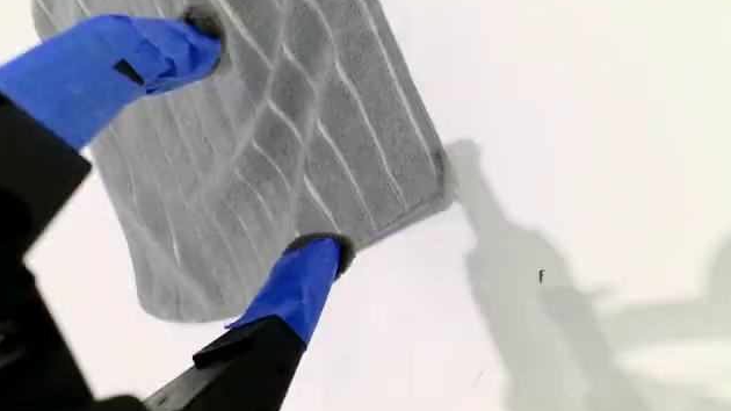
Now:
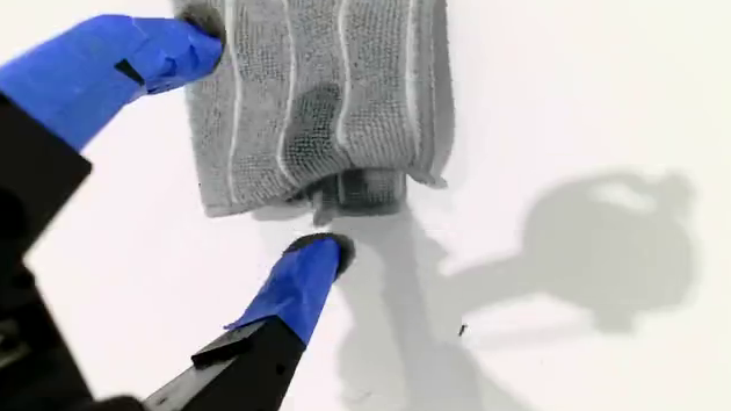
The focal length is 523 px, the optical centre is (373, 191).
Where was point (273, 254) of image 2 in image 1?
[365, 259]
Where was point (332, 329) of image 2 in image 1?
[429, 315]
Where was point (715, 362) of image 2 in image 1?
out of view
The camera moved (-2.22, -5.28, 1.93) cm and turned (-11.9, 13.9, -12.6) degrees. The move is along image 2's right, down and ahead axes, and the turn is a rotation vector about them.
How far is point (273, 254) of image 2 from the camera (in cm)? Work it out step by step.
Same point in image 1: (365, 259)
Lens distortion: small
Corrected for the turn = (365, 259) rotated by (11.9, -13.9, 12.6) degrees = (233, 133)
Parallax in y = 133 - 254 = -121 px
Pixels from centre = 133 - 191 = -58 px
Depth = (focal length × move down - pixels from centre × move ahead) / parallax = (523 × (-5.28) - (-58) × 1.93) / (-121) = (-2761.44 - (-111.94)) / (-121) = -2649.5 / (-121) = 21.9 cm
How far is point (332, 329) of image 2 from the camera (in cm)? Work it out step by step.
Same point in image 1: (429, 315)
Lens distortion: small
Corrected for the turn = (429, 315) rotated by (11.9, -13.9, 12.6) degrees = (286, 200)
Parallax in y = 200 - 329 = -129 px
Pixels from centre = 200 - 191 = 9 px
Depth = (focal length × move down - pixels from centre × move ahead) / parallax = (523 × (-5.28) - 9 × 1.93) / (-129) = (-2761.44 - 17.37) / (-129) = -2778.81 / (-129) = 21.5 cm
